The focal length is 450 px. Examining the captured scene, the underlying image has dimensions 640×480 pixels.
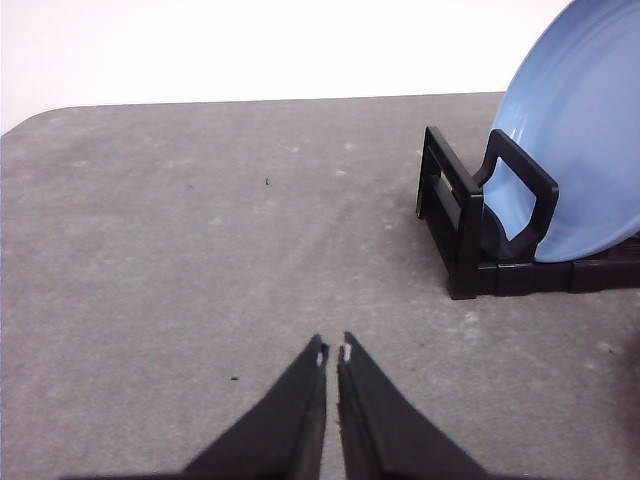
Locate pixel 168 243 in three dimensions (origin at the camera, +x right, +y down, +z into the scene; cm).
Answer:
(-13.5, 0.3, 37.4)

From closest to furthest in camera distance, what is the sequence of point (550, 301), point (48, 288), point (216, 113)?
1. point (550, 301)
2. point (48, 288)
3. point (216, 113)

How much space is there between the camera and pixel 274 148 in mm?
541

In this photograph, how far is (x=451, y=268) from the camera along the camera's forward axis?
31.7 centimetres

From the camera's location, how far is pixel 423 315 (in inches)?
11.66

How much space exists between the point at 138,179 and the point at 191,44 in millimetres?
283

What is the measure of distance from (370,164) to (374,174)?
2.5 cm

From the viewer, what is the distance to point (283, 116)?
63.7cm

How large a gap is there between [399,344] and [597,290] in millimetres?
148

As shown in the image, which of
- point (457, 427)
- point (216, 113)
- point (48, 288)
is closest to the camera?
point (457, 427)

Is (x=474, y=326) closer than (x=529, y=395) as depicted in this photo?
No

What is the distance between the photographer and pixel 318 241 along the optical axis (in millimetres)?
372

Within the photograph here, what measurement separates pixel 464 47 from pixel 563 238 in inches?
18.79

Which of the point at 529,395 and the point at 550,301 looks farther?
the point at 550,301

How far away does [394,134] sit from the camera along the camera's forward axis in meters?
0.57

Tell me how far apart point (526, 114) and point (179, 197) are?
325 mm

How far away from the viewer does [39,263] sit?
0.35 meters

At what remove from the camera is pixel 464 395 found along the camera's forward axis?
0.24m

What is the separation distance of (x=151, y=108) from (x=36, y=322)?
46.2 cm

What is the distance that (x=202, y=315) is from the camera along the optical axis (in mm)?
300

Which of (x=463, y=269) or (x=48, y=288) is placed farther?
(x=48, y=288)

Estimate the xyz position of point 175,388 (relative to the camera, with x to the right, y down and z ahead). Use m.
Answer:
(-0.087, 0.082, 0.252)

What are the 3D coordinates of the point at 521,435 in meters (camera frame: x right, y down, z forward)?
(0.092, 0.096, 0.224)
